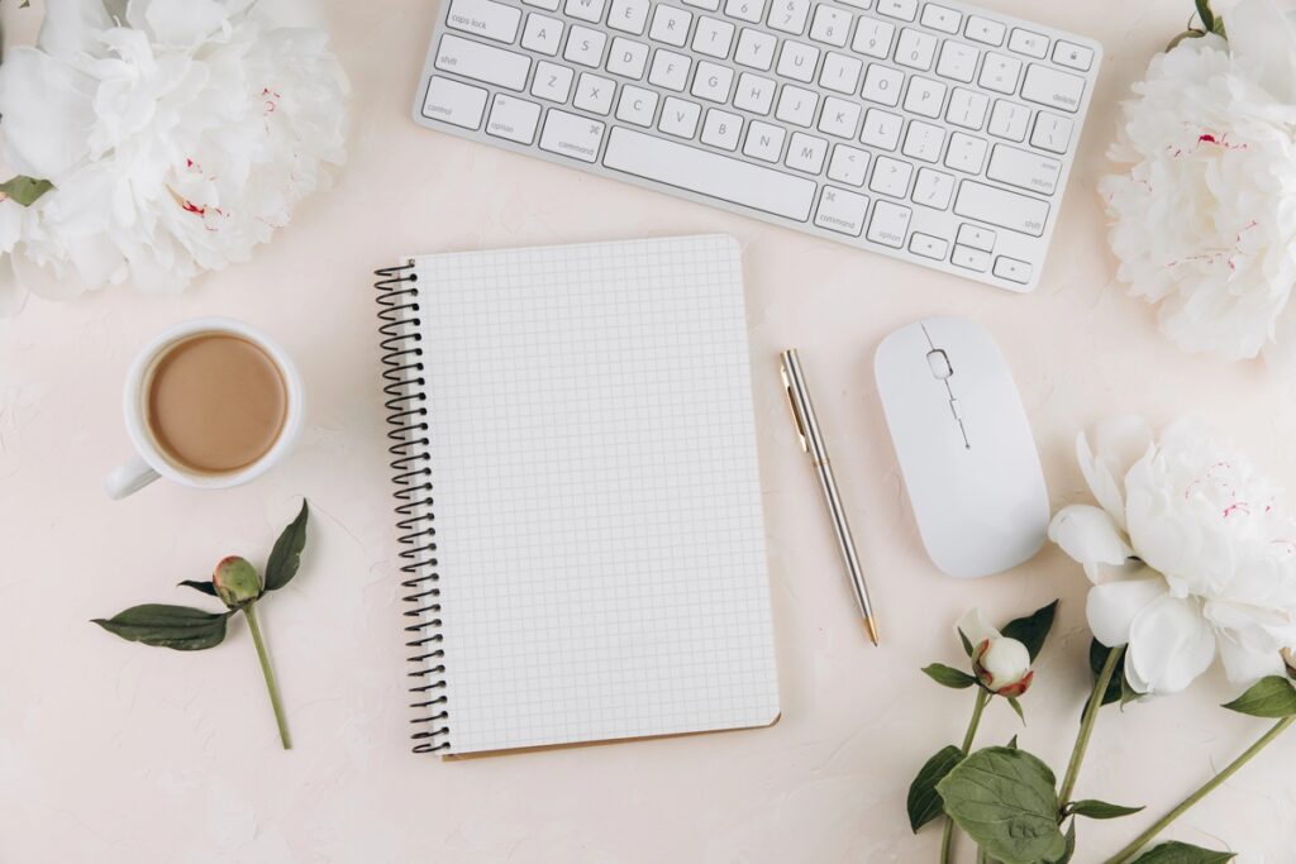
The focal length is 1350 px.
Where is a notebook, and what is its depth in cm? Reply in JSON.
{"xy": [580, 492], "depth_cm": 58.3}
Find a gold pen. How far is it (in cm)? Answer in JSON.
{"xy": [825, 480], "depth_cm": 58.9}
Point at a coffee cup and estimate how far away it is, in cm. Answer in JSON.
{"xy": [208, 409], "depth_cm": 55.1}
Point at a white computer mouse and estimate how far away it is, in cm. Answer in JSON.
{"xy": [962, 447], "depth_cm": 57.9}
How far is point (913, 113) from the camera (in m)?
0.59
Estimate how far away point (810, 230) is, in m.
0.59
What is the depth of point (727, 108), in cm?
59.2
